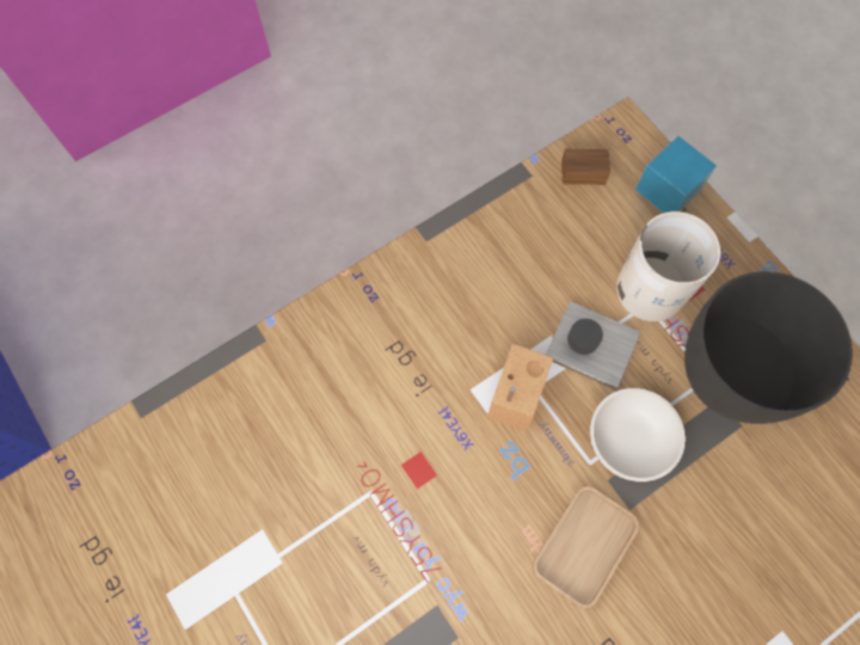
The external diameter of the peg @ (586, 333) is 37 mm.
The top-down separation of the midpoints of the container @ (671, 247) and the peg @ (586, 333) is 108 mm.
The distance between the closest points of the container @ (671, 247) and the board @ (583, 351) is 19 mm.
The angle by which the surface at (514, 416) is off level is 89°.
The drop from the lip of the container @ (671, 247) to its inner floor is 107 mm.
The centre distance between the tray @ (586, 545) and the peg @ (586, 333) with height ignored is 225 mm.
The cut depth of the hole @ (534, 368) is 6 mm.
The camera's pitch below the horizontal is 70°.
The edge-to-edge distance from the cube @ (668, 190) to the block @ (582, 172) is 36 mm.
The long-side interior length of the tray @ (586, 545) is 103 mm.
